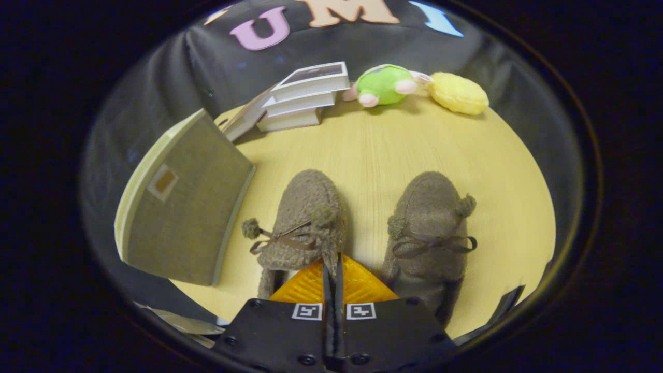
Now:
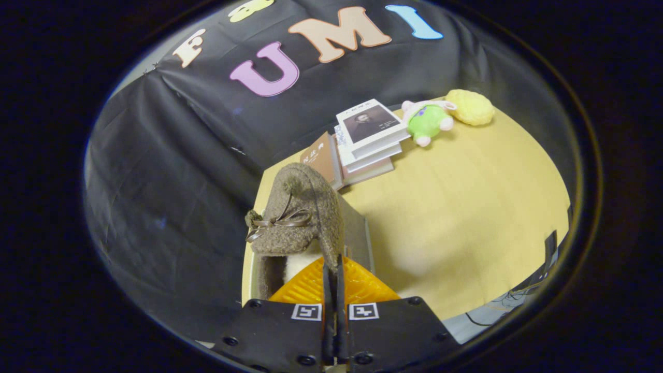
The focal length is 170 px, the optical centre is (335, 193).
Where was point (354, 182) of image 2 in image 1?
[270, 130]
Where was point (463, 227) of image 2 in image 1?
[363, 215]
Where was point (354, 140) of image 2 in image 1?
[284, 83]
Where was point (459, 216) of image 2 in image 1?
[365, 197]
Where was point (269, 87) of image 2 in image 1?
[257, 42]
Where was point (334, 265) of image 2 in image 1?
on the gripper
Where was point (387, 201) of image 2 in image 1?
[285, 156]
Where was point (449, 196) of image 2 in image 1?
[364, 166]
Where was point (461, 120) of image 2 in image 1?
[436, 99]
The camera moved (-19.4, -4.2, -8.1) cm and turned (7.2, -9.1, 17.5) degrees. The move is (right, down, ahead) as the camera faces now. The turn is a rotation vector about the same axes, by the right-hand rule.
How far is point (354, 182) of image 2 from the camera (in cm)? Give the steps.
In image 1: (270, 130)
Lens distortion: too large to triangulate
Depth ≈ 50.0 cm
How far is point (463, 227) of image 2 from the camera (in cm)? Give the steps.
In image 1: (363, 215)
Lens distortion: too large to triangulate
Depth ≈ 28.5 cm
